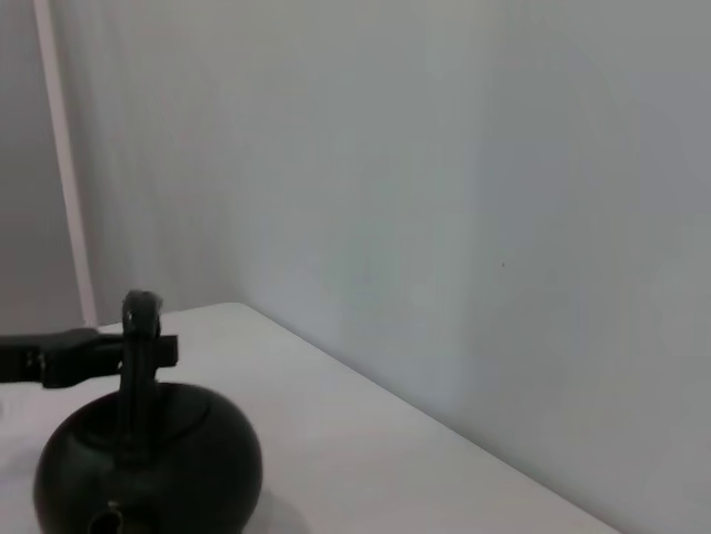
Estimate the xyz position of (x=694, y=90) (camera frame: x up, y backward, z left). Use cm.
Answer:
(9.3, -35.6, -17.4)

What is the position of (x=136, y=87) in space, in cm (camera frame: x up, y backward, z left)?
(27.5, -102.9, 34.4)

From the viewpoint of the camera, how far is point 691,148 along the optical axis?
364 millimetres

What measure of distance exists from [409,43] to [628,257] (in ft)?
0.779

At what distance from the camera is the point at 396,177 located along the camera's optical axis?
570 mm

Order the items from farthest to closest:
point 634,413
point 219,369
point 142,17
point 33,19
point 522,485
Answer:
1. point 33,19
2. point 142,17
3. point 219,369
4. point 522,485
5. point 634,413

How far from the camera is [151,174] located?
105.8cm

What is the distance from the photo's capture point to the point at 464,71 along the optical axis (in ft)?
1.581

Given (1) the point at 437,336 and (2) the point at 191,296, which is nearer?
(1) the point at 437,336

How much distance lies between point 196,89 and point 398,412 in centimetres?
49.8

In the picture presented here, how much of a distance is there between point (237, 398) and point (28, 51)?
90.8 centimetres

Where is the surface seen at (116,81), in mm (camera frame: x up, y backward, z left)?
(301, -1094, 398)

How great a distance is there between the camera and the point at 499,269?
49.5 cm

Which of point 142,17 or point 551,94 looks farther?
point 142,17

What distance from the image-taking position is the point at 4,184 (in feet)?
4.043

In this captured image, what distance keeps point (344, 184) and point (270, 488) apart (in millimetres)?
281

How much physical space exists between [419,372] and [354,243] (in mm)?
137

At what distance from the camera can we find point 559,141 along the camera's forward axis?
430mm

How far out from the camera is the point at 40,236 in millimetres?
1287

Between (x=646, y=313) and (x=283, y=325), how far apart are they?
0.482 metres

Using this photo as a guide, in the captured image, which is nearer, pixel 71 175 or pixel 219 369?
pixel 219 369

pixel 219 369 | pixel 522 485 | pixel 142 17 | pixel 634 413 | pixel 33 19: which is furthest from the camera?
pixel 33 19

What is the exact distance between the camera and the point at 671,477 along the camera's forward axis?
415mm
